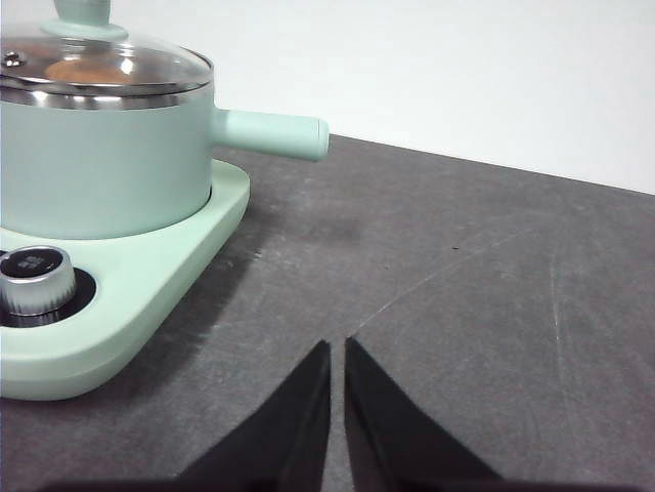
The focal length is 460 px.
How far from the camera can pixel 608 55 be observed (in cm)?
62.4

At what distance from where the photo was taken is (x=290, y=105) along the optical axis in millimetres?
713

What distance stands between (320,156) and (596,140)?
52.4 centimetres

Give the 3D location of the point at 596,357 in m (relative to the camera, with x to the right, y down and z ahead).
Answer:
(0.194, 0.084, 0.347)

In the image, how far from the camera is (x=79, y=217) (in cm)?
27.2

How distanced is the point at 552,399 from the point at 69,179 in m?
0.324

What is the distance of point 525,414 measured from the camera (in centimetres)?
28.8

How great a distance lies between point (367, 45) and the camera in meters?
0.661

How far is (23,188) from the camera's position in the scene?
0.261 meters

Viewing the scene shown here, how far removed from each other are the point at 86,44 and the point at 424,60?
492 millimetres

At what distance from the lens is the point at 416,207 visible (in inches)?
20.88

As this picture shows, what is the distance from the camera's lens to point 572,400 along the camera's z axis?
0.305 meters

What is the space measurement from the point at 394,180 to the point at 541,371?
32.6cm

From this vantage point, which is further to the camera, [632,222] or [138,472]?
[632,222]

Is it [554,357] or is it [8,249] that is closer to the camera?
[8,249]

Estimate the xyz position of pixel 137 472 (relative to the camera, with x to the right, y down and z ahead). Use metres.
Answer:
(-0.094, 0.108, 0.220)

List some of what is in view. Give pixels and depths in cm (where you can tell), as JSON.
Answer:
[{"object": "potatoes", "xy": [87, 70]}, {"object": "steamer", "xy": [101, 165], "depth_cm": 26.1}, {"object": "table", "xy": [482, 309], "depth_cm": 37.7}]

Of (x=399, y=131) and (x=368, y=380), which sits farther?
(x=399, y=131)
